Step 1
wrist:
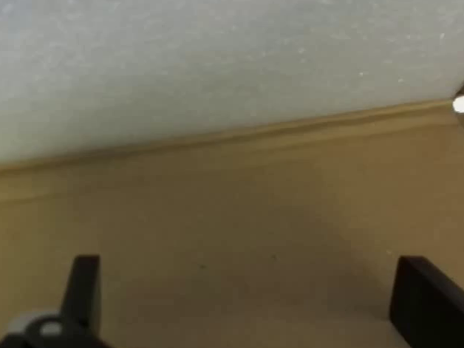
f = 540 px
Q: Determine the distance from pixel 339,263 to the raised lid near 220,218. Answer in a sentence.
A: From pixel 339,263 to the raised lid near 220,218 it is 4.1 centimetres.
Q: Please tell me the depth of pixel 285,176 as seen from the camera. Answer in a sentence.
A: From the viewpoint of this photo, pixel 285,176 is 20.3 centimetres away.
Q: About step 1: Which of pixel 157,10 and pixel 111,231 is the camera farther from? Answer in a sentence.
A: Measured from the camera, the farther of pixel 157,10 and pixel 111,231 is pixel 111,231.
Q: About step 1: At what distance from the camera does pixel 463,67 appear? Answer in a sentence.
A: Pixel 463,67 is at a depth of 21.0 centimetres.
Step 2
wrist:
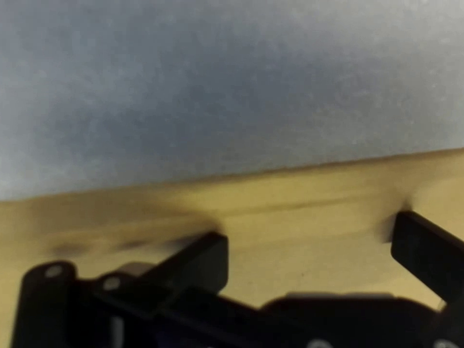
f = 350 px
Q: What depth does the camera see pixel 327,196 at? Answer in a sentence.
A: The camera depth at pixel 327,196 is 13.4 centimetres.
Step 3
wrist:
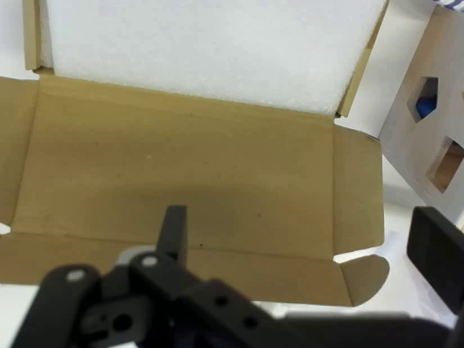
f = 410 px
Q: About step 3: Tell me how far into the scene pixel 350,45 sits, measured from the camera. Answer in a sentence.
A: From where the picture was taken, pixel 350,45 is about 32.4 centimetres away.
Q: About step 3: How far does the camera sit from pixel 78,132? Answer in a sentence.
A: The distance between the lens and pixel 78,132 is 31.3 centimetres.
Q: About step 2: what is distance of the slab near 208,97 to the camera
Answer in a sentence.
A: The depth of the slab near 208,97 is 9.5 centimetres.
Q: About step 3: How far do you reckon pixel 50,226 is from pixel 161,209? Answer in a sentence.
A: The vector from pixel 50,226 to pixel 161,209 has a length of 8.0 centimetres.
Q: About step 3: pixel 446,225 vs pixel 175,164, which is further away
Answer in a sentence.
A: Of pixel 446,225 and pixel 175,164, the more distant from the viewpoint is pixel 175,164.
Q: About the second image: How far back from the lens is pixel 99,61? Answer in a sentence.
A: The camera sees pixel 99,61 at a depth of 8.3 centimetres.
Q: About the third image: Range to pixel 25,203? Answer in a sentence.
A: Pixel 25,203 appears at a camera distance of 29.1 centimetres.
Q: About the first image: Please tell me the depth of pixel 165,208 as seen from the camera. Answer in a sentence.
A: The distance from the camera to pixel 165,208 is 19.0 centimetres.
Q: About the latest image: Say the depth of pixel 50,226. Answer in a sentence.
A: By my estimate, pixel 50,226 is 29.1 centimetres from the camera.
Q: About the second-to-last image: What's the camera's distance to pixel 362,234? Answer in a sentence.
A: In camera coordinates, pixel 362,234 has a depth of 15.5 centimetres.
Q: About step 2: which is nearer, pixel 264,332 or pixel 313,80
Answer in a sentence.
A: From the camera's viewpoint, the closer of pixel 264,332 and pixel 313,80 is pixel 264,332.
